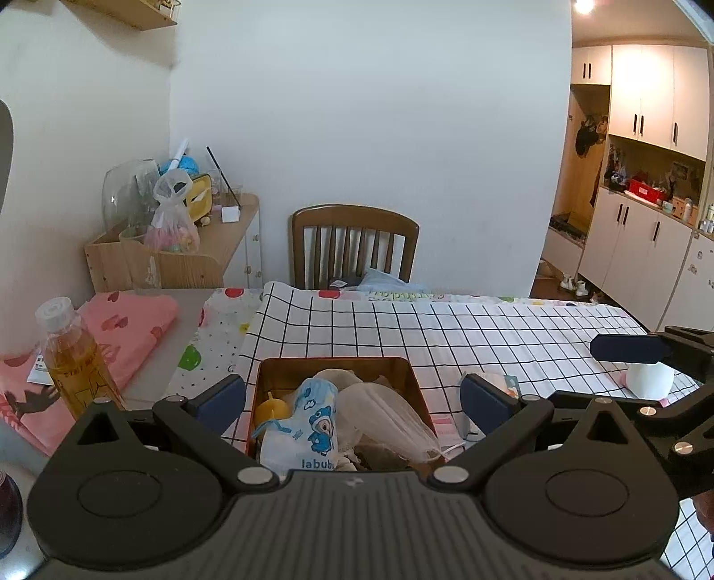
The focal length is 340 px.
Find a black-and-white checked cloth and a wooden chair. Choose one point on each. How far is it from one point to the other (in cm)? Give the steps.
Black-and-white checked cloth: pixel (446, 329), depth ≈ 57.0 cm
Wooden chair: pixel (354, 243), depth ≈ 123.9 cm
Offset in the image plane ≈ 30.2 cm
Depth offset = 123.9 - 57.0 = 66.9 cm
Straight-line distance = sqrt(offset in the image plane^2 + depth offset^2) = sqrt(30.2^2 + 66.9^2) = 73.4 cm
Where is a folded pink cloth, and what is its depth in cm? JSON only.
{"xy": [130, 316], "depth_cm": 48.3}
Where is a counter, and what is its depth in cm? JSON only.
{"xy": [183, 307], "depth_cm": 56.1}
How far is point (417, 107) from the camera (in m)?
1.060
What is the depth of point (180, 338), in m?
0.485
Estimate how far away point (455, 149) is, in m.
1.148
